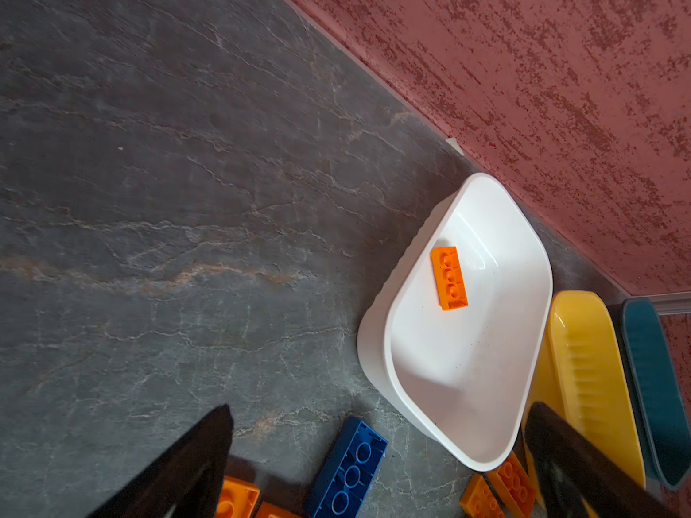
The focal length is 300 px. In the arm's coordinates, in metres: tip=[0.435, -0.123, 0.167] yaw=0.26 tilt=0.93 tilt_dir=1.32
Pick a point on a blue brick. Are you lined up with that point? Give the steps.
Blue brick: pixel (348, 472)
Going straight down, the gripper lands at: (257, 385)
Gap right in the image ≈ 0.069 m
Gap up in the image ≈ -0.060 m
Image right, in the arm's axes = (cos(yaw), sin(yaw)) = (cos(0.26), sin(0.26)) = (0.966, 0.257)
Image up, in the arm's axes = (-sin(yaw), cos(yaw)) = (-0.257, 0.966)
Move = gap right · image right + gap up · image up = 0.069 · (0.966, 0.257) + (-0.060) · (-0.257, 0.966) = (0.082, -0.040) m
New position = tip + move = (0.435, -0.123) + (0.082, -0.040) = (0.517, -0.163) m
Distance to move = √(0.082² + (-0.040)²) = 0.091 m
Lined up (within 0.02 m)? 0.091 ≥ 0.02, so no
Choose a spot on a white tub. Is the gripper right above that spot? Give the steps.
White tub: pixel (448, 364)
Going straight down, the gripper lands at: (257, 385)
Gap right in the image ≈ 0.190 m
Gap up in the image ≈ 0.010 m
Image right, in the arm's axes = (cos(yaw), sin(yaw)) = (cos(0.26), sin(0.26)) = (0.966, 0.257)
Image up, in the arm's axes = (-sin(yaw), cos(yaw)) = (-0.257, 0.966)
Move = gap right · image right + gap up · image up = 0.190 · (0.966, 0.257) + 0.010 · (-0.257, 0.966) = (0.181, 0.058) m
New position = tip + move = (0.435, -0.123) + (0.181, 0.058) = (0.616, -0.065) m
Distance to move = √(0.181² + 0.058²) = 0.190 m
Lined up (within 0.02 m)? 0.190 ≥ 0.02, so no
